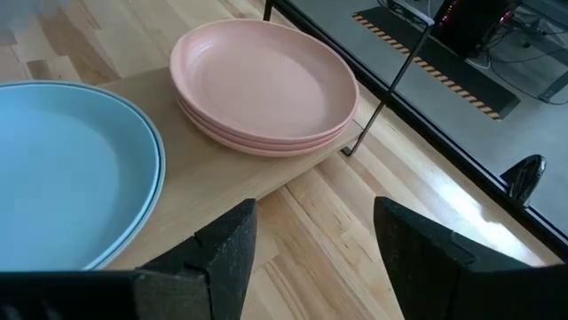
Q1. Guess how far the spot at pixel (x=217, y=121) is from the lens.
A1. 24.4 cm

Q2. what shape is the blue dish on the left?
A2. It looks round, with a slightly raised rim.

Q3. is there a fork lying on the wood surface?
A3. no, no fork there

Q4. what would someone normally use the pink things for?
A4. serving or eating food

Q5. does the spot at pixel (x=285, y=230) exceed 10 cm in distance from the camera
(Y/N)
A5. Y

